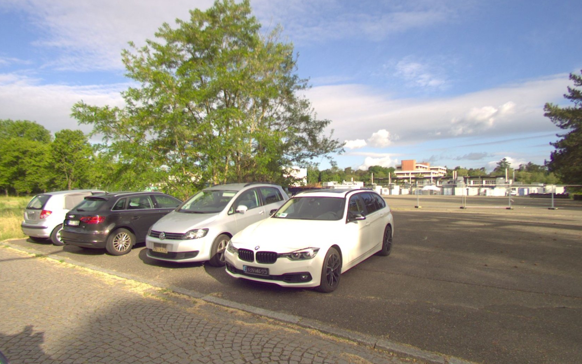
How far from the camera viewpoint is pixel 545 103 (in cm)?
3957

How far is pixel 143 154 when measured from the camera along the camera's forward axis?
15.5 metres

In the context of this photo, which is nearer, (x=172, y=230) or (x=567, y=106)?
(x=172, y=230)

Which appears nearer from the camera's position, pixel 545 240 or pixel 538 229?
pixel 545 240

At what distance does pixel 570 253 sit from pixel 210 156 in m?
11.6

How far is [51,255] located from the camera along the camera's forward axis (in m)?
8.15

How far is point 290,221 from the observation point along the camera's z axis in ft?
18.5

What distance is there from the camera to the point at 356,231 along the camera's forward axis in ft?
19.4

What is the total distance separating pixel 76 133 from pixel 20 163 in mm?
14688

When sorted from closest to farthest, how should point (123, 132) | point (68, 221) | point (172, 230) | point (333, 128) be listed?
point (172, 230)
point (68, 221)
point (123, 132)
point (333, 128)

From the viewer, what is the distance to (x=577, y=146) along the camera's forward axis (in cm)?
3590

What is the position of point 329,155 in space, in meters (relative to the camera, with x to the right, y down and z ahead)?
(2.02, -1.36, 18.74)

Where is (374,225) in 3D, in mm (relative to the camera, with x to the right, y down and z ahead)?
(1582, 801, 6719)

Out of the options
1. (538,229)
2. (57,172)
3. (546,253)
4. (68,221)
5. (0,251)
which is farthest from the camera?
(57,172)

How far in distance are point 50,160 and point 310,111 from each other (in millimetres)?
49503

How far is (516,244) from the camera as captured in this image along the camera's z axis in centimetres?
836

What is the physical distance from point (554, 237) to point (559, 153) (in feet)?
122

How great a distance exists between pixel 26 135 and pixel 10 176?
18287 mm

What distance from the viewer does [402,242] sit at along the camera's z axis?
887 centimetres

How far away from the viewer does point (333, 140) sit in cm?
1814

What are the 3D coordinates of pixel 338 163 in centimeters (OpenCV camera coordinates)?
(250, -97, 1888)

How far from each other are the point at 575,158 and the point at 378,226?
4450 centimetres

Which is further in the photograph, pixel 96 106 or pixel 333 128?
pixel 333 128
